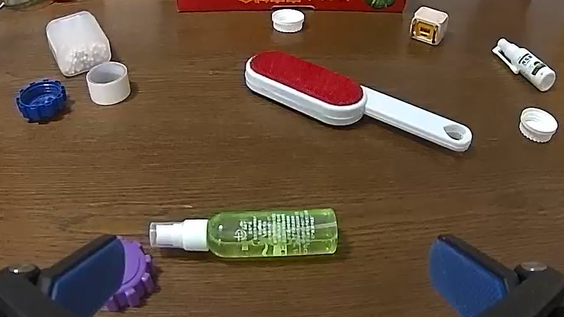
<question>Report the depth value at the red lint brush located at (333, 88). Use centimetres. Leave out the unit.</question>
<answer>45.5</answer>
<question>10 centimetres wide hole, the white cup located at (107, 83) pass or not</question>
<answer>yes</answer>
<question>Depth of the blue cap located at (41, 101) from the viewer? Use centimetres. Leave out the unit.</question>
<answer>46.2</answer>
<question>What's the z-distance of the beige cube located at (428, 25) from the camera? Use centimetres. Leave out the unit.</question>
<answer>58.5</answer>
